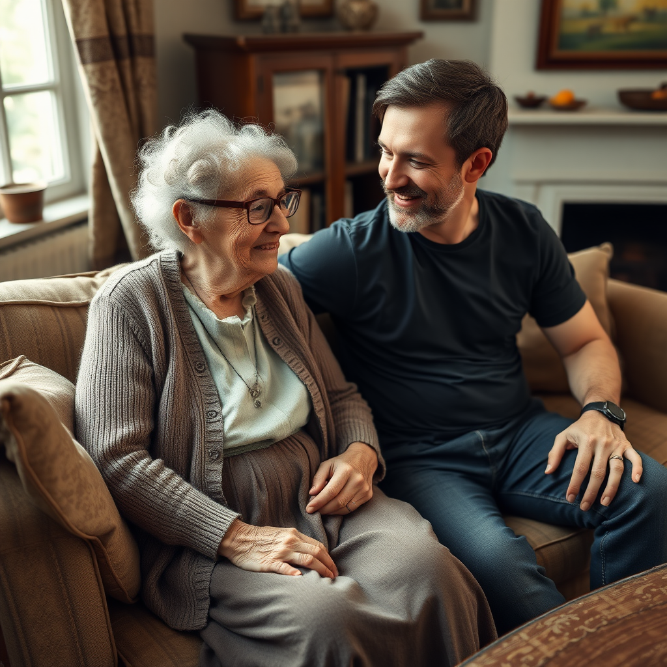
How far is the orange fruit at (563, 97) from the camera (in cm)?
320.3
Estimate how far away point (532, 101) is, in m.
3.256
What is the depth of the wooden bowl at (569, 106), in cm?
322.9
